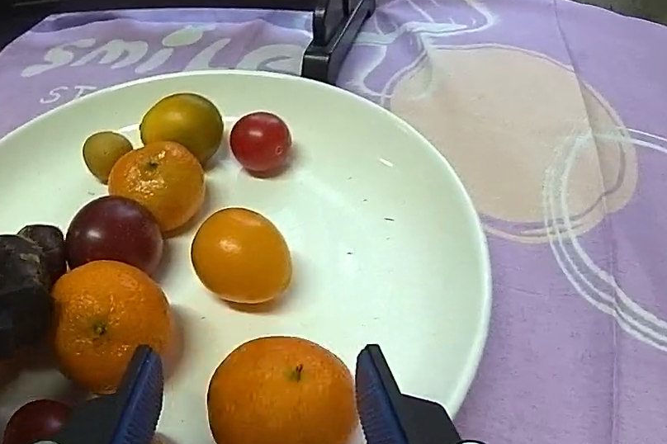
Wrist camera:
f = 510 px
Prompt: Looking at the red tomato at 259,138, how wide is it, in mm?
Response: 29 millimetres

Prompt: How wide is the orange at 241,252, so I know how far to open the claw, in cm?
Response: 3.7 centimetres

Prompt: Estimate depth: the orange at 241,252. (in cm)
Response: 18.0 centimetres

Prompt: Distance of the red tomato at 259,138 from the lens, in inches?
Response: 9.4 inches

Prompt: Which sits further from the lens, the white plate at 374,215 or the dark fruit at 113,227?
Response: the white plate

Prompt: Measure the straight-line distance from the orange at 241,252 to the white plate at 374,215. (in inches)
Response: 2.8 inches

